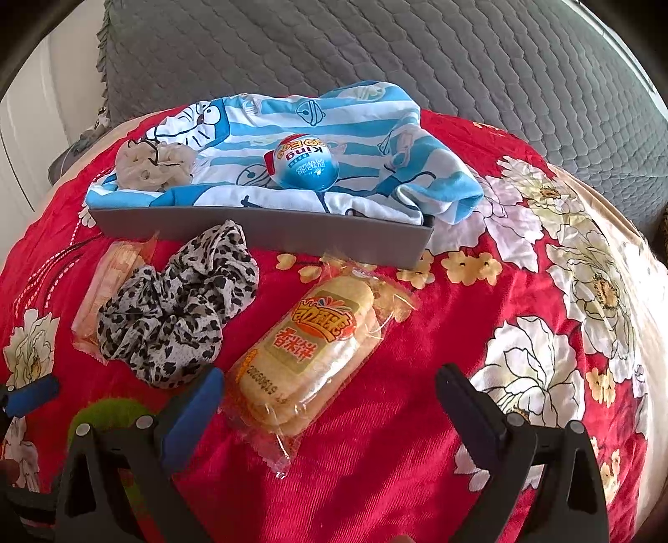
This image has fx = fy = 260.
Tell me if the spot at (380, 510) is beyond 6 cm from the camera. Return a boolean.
True

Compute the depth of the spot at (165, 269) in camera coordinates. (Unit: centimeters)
About 12.4 cm.

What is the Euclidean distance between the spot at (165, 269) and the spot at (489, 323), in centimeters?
About 18.8 cm.

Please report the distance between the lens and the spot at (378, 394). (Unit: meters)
About 0.117 m.

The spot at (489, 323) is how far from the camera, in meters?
About 0.125 m.

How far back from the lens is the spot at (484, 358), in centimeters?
About 11.6 cm.

